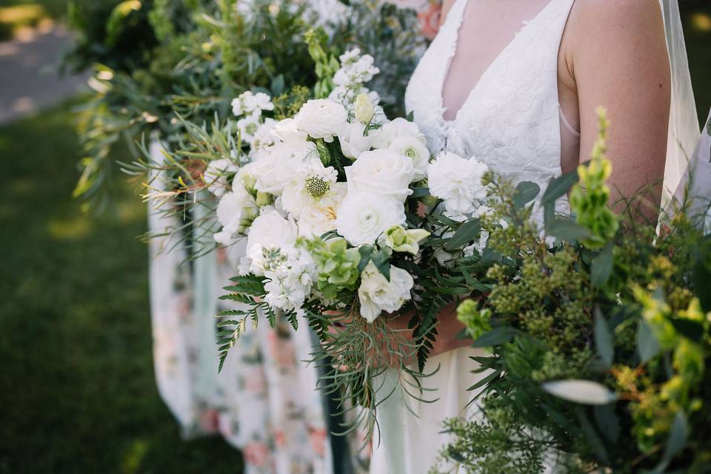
Input: Width across the white lisianthus bud @ 383,291, please. (in inches) Number only.
Output: 2.5
Input: Width across the bridal bouquet @ 347,231, please. (in inches) Number only.
Output: 13.9
Input: Estimate how far the light green foliage sprig @ 595,192 lies from the white lisianthus bud @ 383,291 in the physical scene. (in inches) Number only.
Output: 12.6
